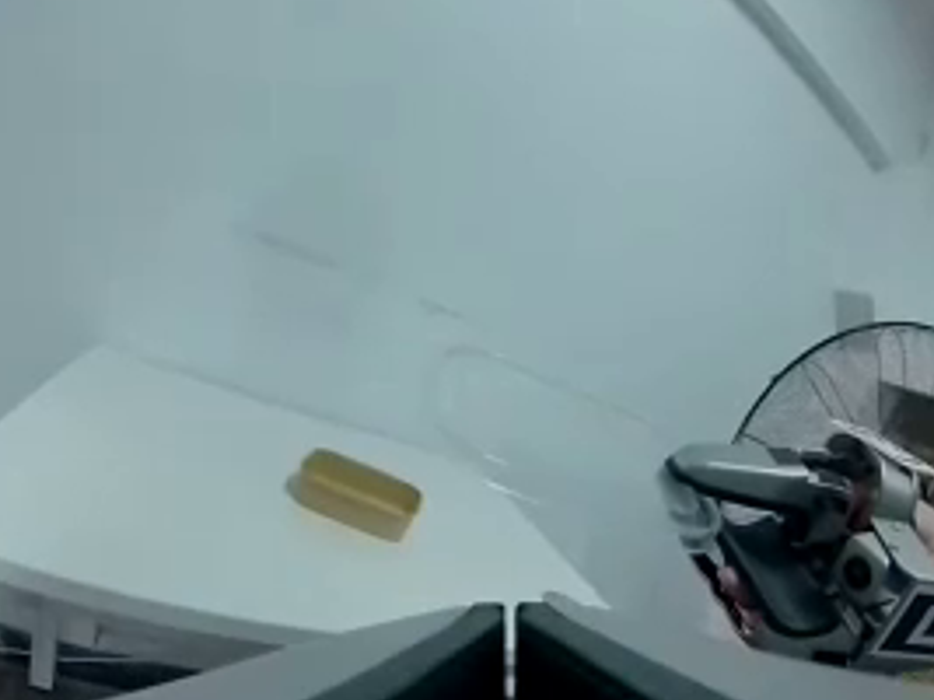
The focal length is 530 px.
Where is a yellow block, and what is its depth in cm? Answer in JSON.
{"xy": [358, 495], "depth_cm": 63.7}
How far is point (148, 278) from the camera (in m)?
0.791
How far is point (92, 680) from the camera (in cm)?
89.0
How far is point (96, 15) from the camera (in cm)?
63.8
